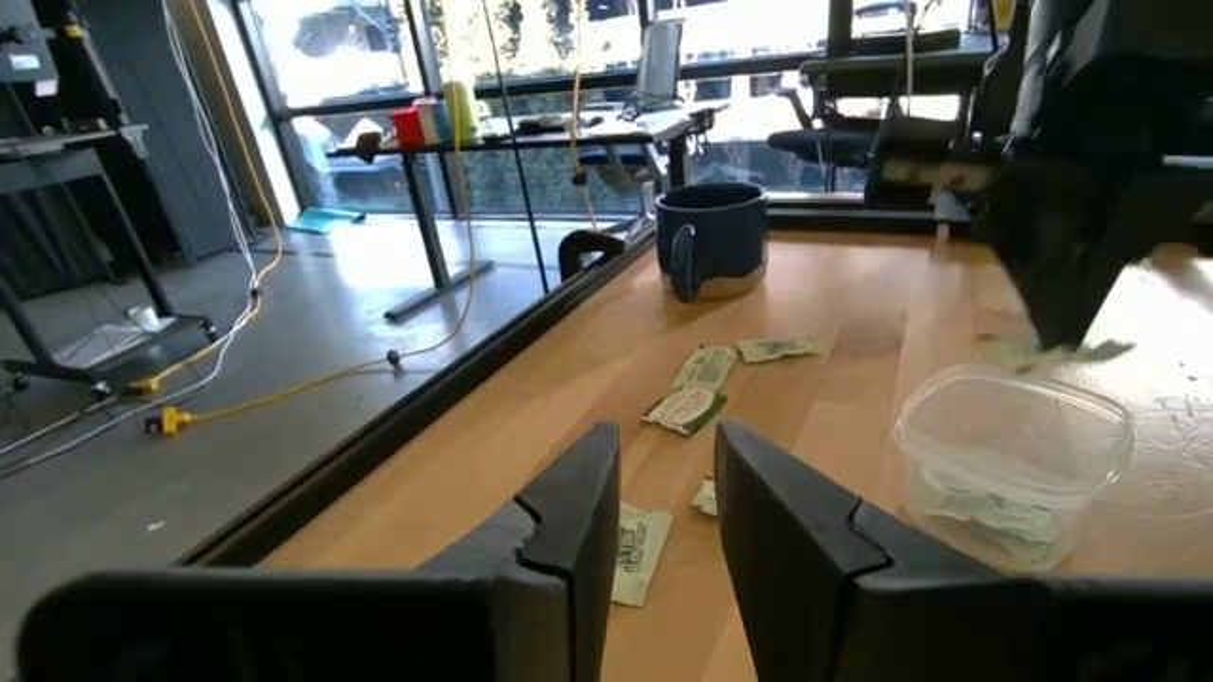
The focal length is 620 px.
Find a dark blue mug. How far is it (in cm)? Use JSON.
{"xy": [713, 211], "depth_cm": 53.4}
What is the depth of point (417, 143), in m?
2.340
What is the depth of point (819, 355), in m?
0.463
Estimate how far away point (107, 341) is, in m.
2.721
